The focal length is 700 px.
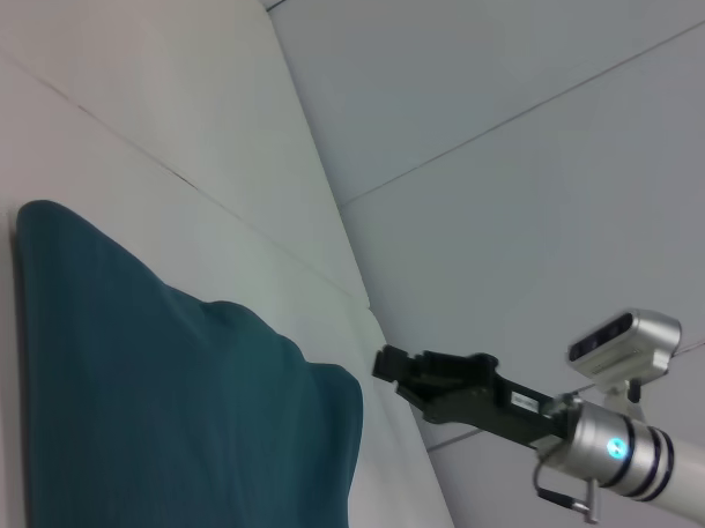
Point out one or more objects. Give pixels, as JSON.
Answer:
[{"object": "shirt", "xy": [162, 411]}]

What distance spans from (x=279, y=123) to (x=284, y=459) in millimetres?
576

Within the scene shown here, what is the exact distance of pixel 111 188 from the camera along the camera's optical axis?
1.479ft

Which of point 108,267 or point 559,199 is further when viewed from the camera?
point 559,199

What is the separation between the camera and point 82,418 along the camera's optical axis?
0.976 ft

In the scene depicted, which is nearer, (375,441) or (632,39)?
(375,441)

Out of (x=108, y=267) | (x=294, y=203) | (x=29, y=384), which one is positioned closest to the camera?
(x=29, y=384)

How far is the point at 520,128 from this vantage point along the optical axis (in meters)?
1.004

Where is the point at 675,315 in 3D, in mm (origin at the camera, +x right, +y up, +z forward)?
(392, -63, 872)

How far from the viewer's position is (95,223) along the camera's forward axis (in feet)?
1.353

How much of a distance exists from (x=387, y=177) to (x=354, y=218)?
0.263ft

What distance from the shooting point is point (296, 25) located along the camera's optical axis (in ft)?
3.868

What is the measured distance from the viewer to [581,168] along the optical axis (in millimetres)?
960

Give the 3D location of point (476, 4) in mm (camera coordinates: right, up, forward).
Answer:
(187, 393, 1074)

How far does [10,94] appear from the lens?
39.4 centimetres

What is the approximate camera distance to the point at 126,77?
1.804 feet

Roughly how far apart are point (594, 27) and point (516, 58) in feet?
0.365

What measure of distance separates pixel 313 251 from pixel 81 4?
38.3 centimetres
